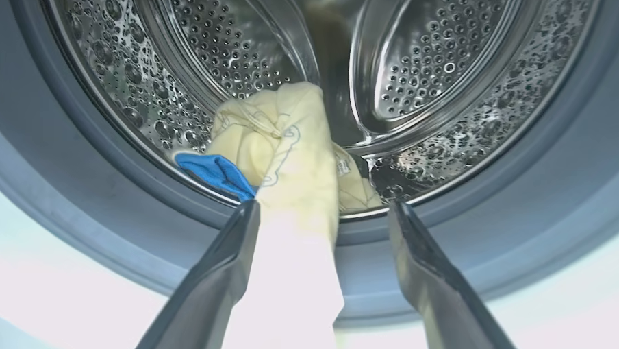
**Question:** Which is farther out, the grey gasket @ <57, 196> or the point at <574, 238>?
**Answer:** The grey gasket @ <57, 196>

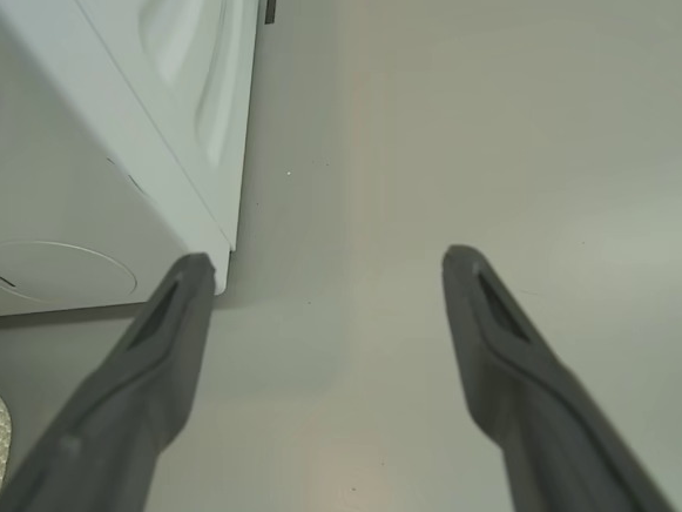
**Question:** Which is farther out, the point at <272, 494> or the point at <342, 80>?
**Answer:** The point at <342, 80>

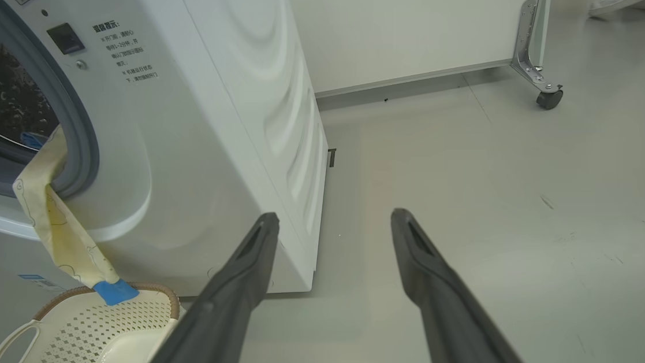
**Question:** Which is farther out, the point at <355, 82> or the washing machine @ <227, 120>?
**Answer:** The point at <355, 82>

